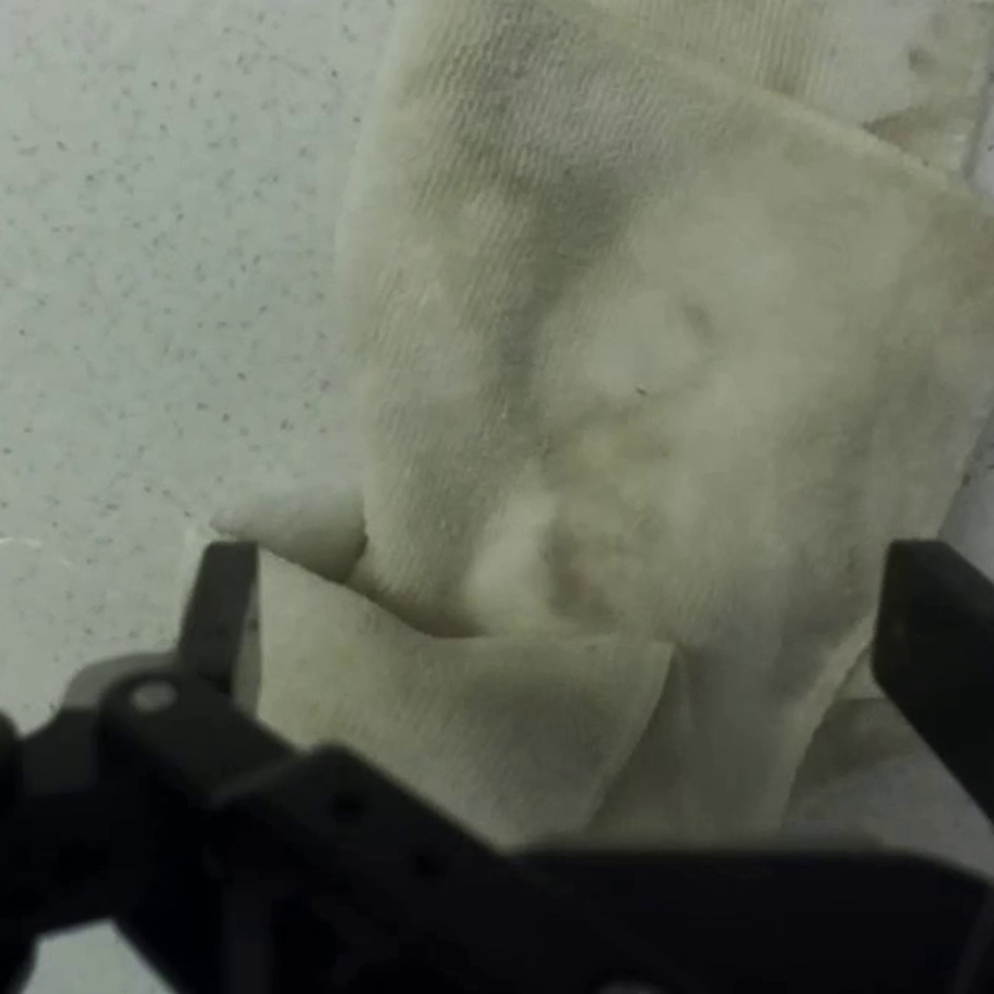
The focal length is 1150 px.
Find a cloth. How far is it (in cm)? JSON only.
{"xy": [693, 290], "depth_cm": 25.5}
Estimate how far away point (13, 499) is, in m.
0.287
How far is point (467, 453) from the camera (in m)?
0.271
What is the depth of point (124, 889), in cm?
11.5
